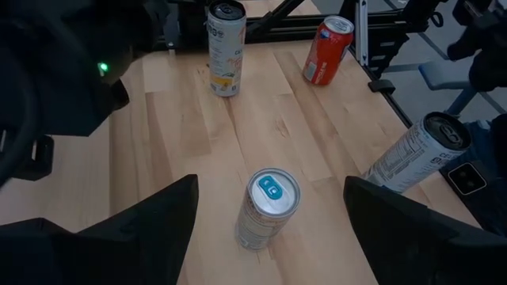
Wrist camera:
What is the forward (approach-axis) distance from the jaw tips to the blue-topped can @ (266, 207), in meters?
0.105m
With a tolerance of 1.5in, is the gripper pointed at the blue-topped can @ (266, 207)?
No
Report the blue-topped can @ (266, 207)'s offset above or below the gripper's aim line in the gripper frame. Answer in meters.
Down: 0.079m
